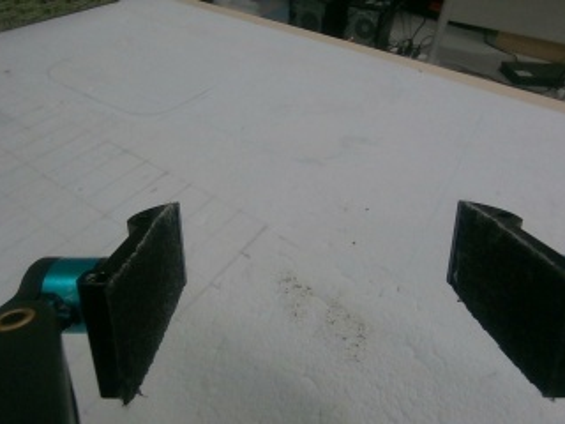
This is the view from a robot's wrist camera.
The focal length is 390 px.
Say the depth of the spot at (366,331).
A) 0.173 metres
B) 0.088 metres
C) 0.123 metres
A) 0.173 metres
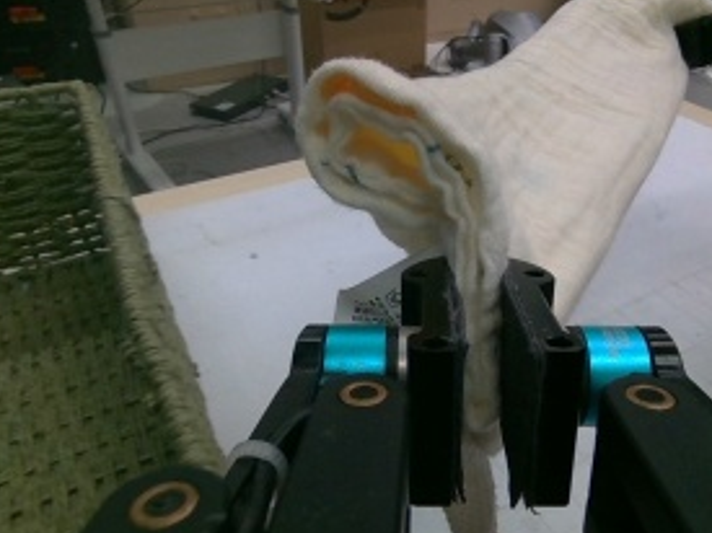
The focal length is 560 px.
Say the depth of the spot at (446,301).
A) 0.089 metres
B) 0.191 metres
A) 0.089 metres
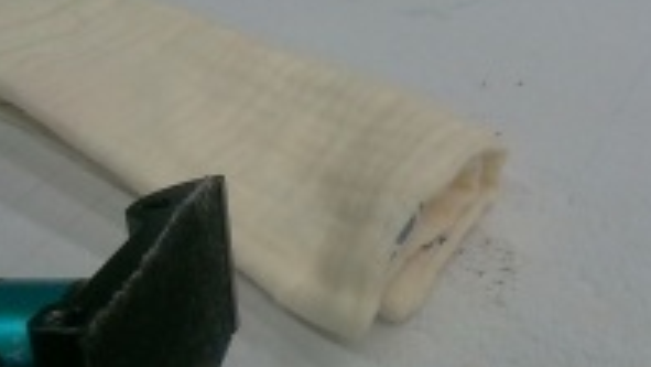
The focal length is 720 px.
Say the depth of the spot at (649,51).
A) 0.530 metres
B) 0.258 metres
B) 0.258 metres
